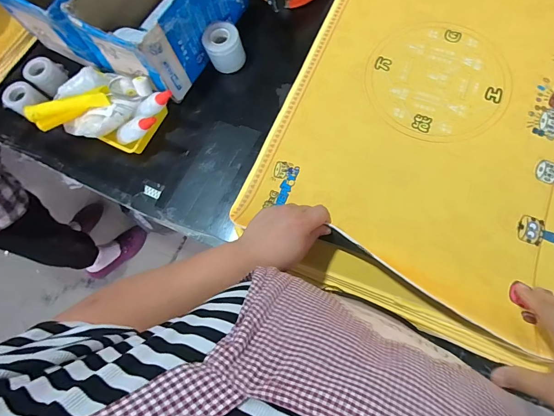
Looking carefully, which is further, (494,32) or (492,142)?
(494,32)

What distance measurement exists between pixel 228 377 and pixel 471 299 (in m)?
0.378

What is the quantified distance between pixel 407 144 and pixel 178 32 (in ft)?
1.379

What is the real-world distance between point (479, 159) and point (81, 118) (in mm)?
676

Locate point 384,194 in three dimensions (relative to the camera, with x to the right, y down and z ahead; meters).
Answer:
(0.174, -0.023, 0.531)

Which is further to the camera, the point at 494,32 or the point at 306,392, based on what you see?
the point at 494,32

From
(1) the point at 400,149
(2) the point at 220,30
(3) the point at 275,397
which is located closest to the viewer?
(3) the point at 275,397

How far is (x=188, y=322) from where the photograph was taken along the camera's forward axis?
0.257m

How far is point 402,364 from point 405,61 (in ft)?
1.723

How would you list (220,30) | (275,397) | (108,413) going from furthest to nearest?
1. (220,30)
2. (275,397)
3. (108,413)

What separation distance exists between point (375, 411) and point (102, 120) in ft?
1.959

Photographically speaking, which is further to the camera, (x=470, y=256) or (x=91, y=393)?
(x=470, y=256)

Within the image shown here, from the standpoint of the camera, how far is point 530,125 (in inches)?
20.30

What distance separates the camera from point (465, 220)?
49.4 cm

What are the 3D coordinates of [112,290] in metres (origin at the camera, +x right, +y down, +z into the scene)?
(-0.177, 0.089, 0.394)

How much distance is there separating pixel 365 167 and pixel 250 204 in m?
0.196

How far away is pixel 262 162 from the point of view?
1.859 ft

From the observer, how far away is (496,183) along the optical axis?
500mm

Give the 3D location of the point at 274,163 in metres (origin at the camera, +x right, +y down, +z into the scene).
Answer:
(-0.003, -0.075, 0.566)

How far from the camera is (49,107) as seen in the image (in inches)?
24.10

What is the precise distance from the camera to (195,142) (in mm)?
635

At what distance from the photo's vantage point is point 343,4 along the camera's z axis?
0.637 meters

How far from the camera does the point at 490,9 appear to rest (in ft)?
1.946
